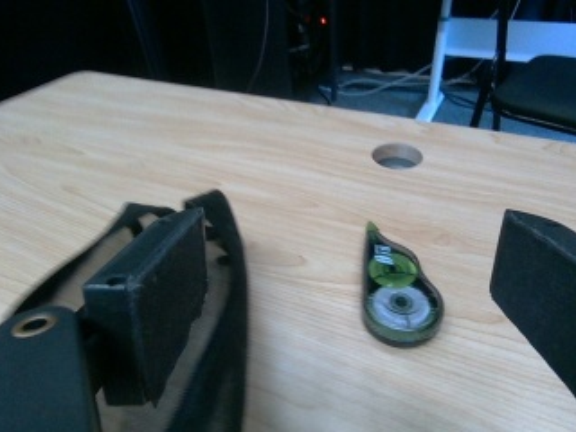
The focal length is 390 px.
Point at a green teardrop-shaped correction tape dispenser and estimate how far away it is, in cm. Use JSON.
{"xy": [402, 301], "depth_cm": 23.5}
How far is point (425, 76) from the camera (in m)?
2.146
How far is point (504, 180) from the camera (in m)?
0.349
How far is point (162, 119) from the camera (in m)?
0.483
